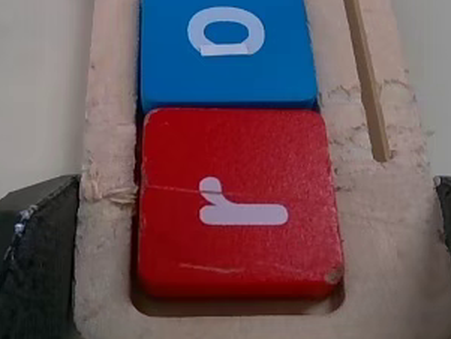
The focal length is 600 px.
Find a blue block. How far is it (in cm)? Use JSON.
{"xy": [226, 44], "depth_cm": 10.7}
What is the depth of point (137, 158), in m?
0.101
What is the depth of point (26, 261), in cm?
7.3
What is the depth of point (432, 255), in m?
0.094
